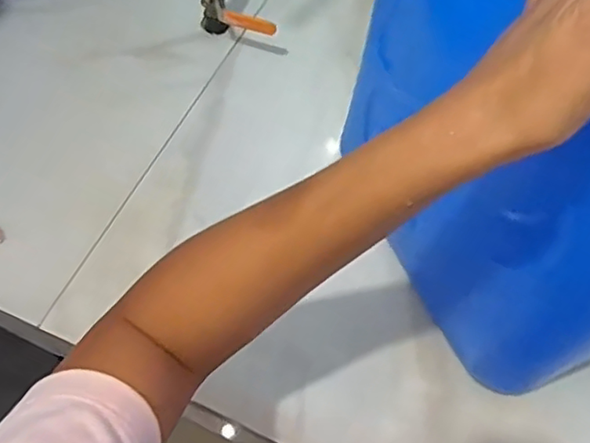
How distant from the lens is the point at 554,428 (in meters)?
0.538

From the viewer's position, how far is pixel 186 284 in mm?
315

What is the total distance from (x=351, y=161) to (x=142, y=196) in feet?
1.330

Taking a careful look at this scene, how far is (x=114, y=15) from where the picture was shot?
2.488 ft

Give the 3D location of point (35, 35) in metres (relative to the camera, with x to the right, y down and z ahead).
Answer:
(-0.323, -0.231, 0.734)

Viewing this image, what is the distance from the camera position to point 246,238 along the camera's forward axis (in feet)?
0.985

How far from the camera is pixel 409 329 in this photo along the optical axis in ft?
1.888

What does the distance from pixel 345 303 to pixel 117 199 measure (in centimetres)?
26.1

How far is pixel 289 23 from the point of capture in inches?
30.64

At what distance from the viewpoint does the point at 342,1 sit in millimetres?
816

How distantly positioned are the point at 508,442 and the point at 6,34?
0.718 m

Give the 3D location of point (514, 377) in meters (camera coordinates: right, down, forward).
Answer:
(0.190, 0.135, 0.526)

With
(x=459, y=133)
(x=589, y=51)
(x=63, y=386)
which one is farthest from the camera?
(x=63, y=386)

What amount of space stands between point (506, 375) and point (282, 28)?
49.4cm

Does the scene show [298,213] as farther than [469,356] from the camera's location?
No

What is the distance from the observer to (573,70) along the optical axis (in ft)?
0.704

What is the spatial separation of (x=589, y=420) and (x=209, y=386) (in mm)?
340

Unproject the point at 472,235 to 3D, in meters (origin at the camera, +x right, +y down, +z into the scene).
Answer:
(0.130, 0.010, 0.443)

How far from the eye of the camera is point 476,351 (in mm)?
534

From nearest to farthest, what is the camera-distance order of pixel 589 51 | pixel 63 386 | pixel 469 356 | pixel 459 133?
pixel 589 51, pixel 459 133, pixel 63 386, pixel 469 356

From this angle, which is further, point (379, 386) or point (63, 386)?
point (379, 386)

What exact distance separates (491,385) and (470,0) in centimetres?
33.9

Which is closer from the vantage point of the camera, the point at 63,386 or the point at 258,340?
the point at 63,386
